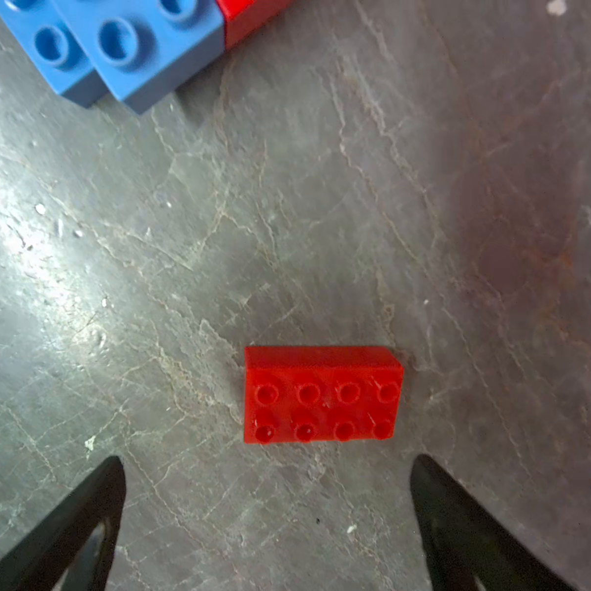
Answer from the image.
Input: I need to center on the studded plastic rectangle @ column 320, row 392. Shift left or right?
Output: right
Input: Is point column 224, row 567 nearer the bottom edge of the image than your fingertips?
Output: yes
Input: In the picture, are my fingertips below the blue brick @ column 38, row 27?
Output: yes
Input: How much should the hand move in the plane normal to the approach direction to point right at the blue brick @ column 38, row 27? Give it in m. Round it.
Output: left 0.06 meters, then up 0.11 meters
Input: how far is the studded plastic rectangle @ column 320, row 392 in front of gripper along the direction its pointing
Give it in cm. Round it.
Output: 4 centimeters
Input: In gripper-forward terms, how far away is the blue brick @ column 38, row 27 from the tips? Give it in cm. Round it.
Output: 4 centimeters
